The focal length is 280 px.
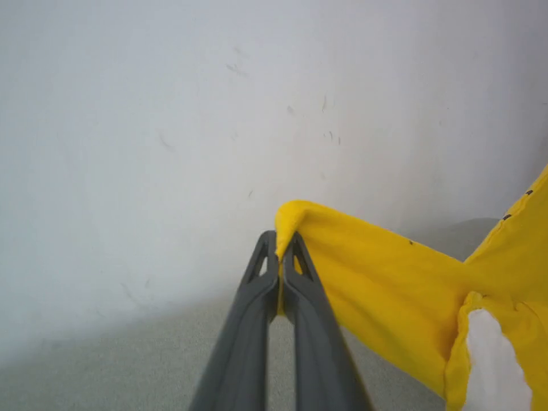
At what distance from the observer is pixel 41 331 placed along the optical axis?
1.636ft

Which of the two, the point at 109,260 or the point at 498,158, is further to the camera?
the point at 498,158

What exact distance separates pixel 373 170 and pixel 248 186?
255mm

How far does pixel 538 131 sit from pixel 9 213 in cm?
109.2

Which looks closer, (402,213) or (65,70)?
(65,70)

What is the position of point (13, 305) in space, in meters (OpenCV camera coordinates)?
(-0.423, 0.163, 0.467)

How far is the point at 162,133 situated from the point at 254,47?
0.18m

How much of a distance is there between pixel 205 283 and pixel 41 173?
314mm

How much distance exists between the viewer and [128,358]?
0.37 meters

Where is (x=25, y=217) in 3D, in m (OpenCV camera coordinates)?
(-0.357, 0.018, 0.414)

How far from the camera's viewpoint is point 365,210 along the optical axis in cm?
59.3

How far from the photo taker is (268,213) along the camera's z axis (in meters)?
0.53

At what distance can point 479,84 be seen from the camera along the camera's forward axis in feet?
1.78

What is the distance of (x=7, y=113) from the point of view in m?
0.36

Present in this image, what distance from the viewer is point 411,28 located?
45.8cm

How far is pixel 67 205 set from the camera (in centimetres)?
42.3

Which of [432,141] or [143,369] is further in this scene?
[432,141]

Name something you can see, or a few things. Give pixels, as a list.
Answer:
- cloth (394,285)
